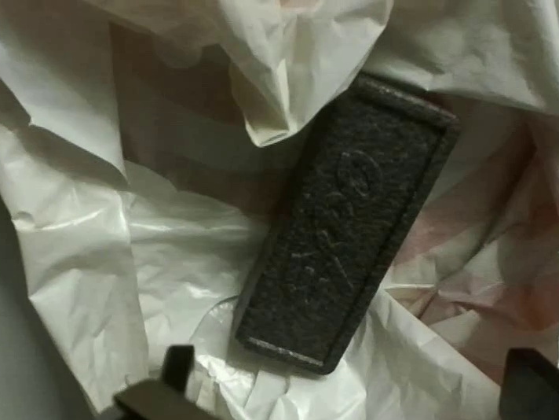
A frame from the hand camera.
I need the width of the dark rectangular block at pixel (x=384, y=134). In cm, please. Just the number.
5.0

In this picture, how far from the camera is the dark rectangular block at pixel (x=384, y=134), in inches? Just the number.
8.5

